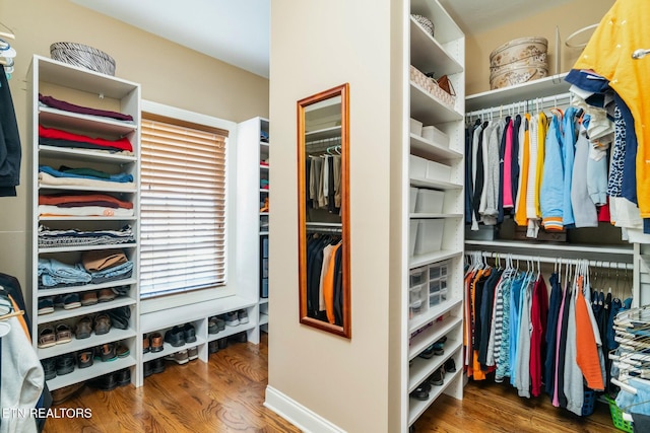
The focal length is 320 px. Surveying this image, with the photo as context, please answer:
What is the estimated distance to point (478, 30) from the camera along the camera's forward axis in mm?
2578

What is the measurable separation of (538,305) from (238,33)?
297cm

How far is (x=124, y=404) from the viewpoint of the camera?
6.49ft

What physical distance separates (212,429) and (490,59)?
9.73 feet

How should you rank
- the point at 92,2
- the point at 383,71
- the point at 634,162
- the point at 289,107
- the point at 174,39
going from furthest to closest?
the point at 174,39
the point at 92,2
the point at 289,107
the point at 383,71
the point at 634,162

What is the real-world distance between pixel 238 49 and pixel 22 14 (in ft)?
4.73

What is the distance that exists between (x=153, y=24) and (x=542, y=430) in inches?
150

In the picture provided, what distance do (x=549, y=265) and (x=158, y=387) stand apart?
286 centimetres

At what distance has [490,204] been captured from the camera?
2.04 metres

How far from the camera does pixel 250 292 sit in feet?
9.75

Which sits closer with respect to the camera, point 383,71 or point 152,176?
point 383,71

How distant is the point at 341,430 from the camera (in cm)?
159

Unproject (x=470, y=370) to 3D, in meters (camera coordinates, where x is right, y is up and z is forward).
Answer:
(0.98, -1.03, 2.14)

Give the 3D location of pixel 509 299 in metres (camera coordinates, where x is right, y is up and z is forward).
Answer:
(1.17, -0.53, 2.03)

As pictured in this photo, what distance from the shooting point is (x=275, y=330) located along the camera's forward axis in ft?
6.34

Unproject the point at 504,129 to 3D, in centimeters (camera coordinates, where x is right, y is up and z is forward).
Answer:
(116, 57, 207)

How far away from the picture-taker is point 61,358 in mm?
2020

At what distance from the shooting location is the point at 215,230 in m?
3.06

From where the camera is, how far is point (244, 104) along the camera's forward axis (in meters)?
3.29

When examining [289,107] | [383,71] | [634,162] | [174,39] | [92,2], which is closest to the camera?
[634,162]

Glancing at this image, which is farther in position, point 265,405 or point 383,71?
point 265,405

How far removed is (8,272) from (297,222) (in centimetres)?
188

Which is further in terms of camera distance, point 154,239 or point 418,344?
point 154,239
